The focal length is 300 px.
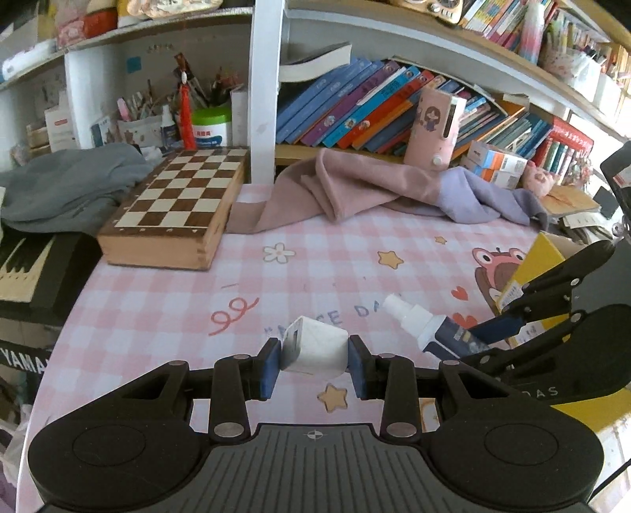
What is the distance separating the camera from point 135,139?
1.709 ft

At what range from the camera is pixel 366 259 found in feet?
1.214

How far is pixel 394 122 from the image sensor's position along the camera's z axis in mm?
500

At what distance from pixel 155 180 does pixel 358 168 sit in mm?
312

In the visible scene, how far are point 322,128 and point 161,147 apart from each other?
342mm

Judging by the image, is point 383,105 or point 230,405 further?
point 383,105

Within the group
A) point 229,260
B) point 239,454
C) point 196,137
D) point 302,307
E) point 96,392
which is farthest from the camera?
point 196,137

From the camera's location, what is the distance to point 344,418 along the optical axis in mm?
221

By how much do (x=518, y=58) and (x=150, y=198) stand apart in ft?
2.182

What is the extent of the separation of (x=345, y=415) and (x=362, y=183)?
33.9cm

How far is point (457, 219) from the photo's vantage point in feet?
1.515

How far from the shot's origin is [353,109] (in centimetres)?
48.5

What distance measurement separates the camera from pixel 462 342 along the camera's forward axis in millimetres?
191

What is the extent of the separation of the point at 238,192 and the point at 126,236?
20.5 cm

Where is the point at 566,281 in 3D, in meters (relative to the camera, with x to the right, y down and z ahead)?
(0.171, 0.006, 0.147)

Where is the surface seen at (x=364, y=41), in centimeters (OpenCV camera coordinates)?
(11.2, -54.5, 53.0)

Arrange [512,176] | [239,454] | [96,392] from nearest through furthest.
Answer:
[239,454] < [96,392] < [512,176]

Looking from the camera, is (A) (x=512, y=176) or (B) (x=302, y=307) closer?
(B) (x=302, y=307)

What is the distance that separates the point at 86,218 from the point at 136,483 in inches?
15.96

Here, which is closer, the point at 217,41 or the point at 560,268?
the point at 560,268

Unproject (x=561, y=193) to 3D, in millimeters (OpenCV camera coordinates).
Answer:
(601, -193, 516)

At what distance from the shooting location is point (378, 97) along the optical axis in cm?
47.0

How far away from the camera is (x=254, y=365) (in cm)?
10.0
